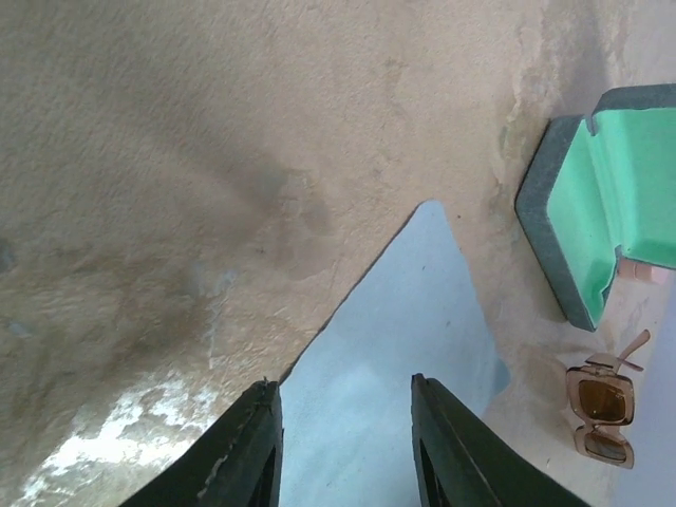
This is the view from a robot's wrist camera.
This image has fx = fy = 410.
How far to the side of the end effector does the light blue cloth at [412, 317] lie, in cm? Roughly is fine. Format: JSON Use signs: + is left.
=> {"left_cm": -3}
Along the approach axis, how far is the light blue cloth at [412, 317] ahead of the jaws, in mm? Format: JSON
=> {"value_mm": 71}
